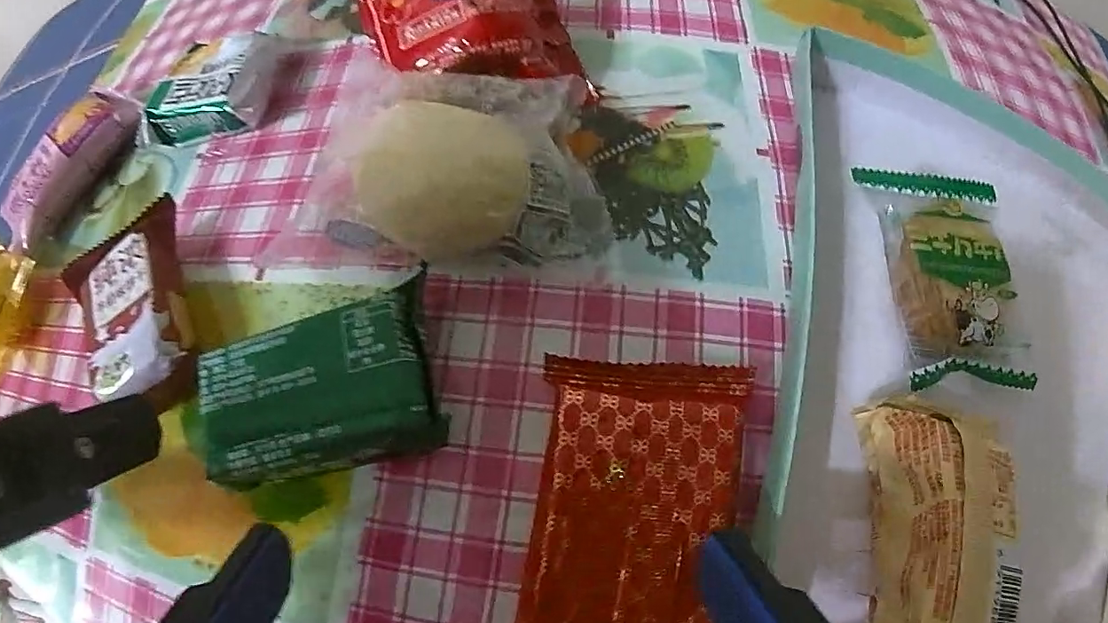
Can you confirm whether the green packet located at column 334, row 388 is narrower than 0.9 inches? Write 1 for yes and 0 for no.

0

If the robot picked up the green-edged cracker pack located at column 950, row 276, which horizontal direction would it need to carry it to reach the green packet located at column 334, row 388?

left

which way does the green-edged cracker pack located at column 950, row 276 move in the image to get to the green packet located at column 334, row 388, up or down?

down

